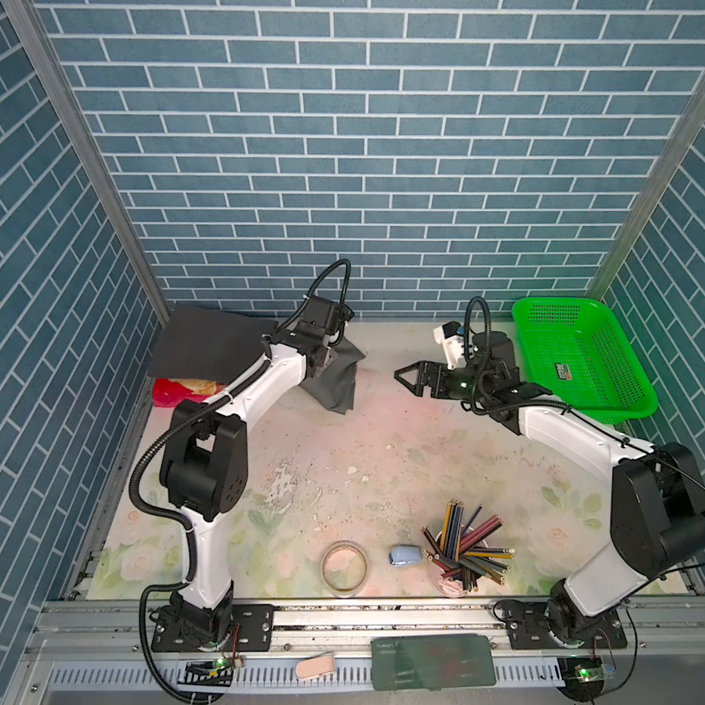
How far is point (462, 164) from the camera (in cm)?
92.4
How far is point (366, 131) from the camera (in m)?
0.870
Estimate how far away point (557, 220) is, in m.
1.033
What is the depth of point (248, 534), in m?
0.861
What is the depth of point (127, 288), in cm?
107.2
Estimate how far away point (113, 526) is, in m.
0.871
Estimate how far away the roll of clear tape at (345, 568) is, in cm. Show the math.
Edge pixels: (321, 568), (369, 568)
True span ≈ 9.1 cm
Span in pixels = 369 - 321 = 48 px
Focal length ≈ 430 px
Depth = focal length · true span / span in pixels = 430 · 9.1 / 48 = 81.5 cm
